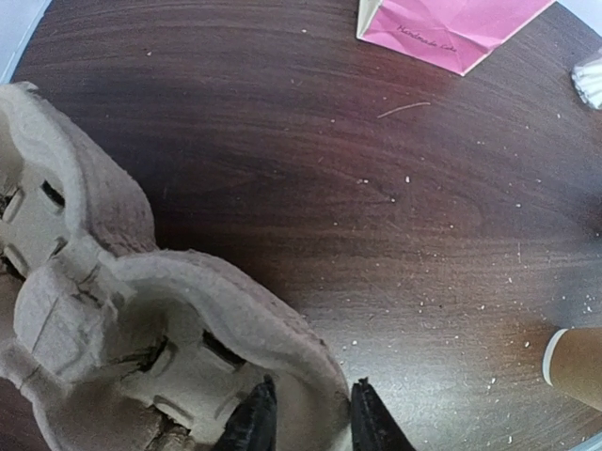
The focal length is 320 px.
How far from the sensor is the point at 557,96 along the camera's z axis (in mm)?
287

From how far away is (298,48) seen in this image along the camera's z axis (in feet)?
0.745

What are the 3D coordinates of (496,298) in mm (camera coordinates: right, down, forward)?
(160, 55, 236)

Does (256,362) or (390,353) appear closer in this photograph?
(256,362)

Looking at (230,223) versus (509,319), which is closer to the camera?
(230,223)

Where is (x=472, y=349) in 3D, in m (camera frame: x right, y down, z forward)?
(0.135, 0.096, 0.228)

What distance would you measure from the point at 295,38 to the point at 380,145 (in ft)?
0.376

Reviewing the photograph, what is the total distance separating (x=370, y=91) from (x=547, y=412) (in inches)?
14.73

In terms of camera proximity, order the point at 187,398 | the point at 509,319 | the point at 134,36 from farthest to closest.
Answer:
the point at 509,319, the point at 134,36, the point at 187,398

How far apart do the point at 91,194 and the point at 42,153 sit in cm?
2.6

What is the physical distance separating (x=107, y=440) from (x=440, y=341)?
226mm

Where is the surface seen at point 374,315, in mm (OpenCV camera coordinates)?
(46, 57, 216)

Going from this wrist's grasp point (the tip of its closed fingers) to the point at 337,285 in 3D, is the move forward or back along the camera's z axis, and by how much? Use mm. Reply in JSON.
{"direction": "forward", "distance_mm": 120}

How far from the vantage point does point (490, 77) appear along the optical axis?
0.264m

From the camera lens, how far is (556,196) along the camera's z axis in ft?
0.867

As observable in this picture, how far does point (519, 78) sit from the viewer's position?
27.4 centimetres

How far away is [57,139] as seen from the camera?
0.078 m

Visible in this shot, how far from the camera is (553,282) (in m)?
0.252

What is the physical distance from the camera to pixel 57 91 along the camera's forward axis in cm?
18.8

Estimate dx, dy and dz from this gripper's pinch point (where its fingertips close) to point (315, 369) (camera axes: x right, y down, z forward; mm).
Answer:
(1, -12, -5)

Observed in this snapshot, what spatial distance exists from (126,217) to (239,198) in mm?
99

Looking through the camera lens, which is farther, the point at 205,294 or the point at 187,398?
the point at 187,398

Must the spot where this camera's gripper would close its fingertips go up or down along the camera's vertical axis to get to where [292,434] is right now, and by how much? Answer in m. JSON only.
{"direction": "down", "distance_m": 0.019}

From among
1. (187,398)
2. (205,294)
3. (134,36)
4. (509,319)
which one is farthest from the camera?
(509,319)

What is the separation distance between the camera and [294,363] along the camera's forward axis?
0.294 ft

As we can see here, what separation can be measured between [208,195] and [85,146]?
113 mm

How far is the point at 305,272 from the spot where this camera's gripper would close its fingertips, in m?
0.120
